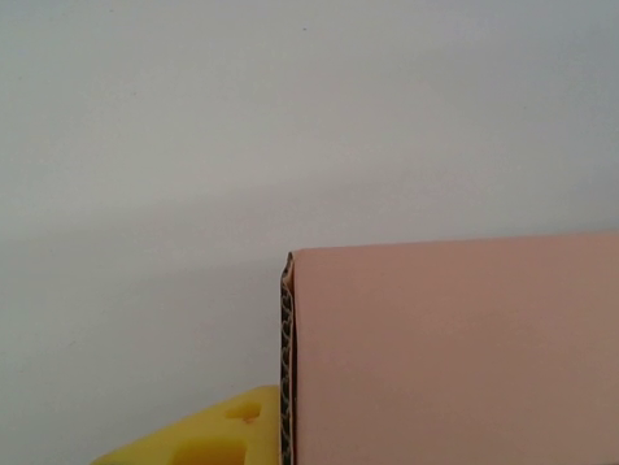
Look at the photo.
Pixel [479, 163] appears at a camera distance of 241mm.
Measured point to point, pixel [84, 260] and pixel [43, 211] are 36mm apart.
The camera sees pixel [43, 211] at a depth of 213mm.
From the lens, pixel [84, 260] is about 197mm away.
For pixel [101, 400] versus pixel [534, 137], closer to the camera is pixel [101, 400].
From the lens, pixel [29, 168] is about 231mm away.
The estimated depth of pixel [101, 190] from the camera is 222mm.
